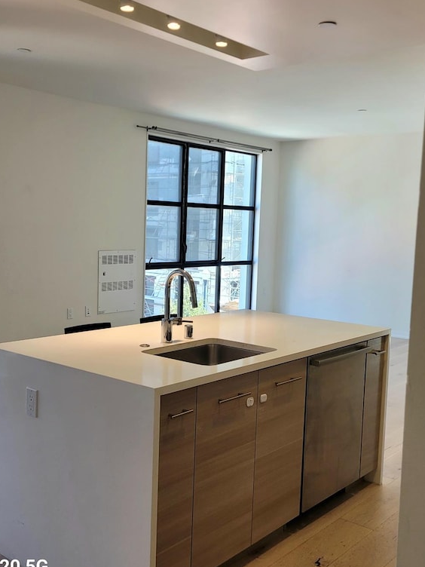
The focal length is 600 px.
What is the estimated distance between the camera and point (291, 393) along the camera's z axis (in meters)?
2.69

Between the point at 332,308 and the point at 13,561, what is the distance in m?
7.10

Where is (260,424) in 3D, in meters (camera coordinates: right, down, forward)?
(0.20, 0.59, 2.51)

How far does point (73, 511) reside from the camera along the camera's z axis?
2.20 m

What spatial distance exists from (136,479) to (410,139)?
719 centimetres

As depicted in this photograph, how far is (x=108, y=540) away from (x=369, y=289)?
7042mm

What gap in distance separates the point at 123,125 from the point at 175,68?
211 centimetres

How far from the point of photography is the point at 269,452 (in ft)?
8.45

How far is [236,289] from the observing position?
9083 mm

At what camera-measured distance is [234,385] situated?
2.35 meters

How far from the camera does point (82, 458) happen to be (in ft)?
7.12

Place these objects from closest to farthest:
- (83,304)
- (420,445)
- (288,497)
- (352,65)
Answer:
1. (420,445)
2. (288,497)
3. (352,65)
4. (83,304)

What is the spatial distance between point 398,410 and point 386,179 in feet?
14.4

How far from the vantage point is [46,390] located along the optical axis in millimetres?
2293

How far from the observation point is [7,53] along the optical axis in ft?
15.2

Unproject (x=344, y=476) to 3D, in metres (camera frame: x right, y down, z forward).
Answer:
(0.69, 1.01, 3.13)

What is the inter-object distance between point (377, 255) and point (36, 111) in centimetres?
496

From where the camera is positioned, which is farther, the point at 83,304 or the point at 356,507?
the point at 83,304

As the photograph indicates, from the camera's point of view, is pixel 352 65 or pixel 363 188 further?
pixel 363 188

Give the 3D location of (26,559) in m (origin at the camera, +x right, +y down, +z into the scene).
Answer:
(-0.74, 1.10, 2.38)

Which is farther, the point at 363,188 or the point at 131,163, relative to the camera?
the point at 363,188

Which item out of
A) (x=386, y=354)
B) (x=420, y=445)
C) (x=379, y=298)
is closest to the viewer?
(x=420, y=445)

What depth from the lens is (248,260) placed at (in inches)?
364
